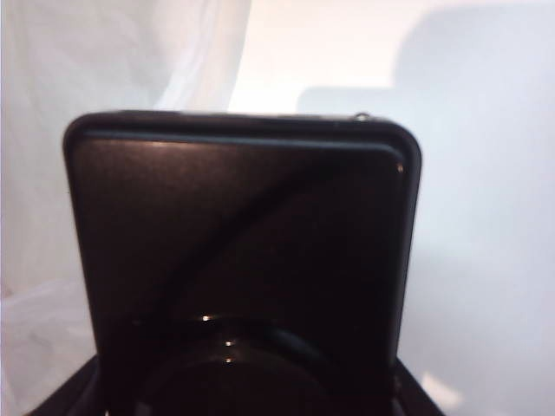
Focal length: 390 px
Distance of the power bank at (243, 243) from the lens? about 7.7 centimeters
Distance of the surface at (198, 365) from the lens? about 8.1 centimeters
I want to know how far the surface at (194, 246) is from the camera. about 7.8 centimeters
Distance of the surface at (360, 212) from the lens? about 7.3 centimeters
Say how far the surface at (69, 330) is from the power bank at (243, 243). about 23.4 centimeters
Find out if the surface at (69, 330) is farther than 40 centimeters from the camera no
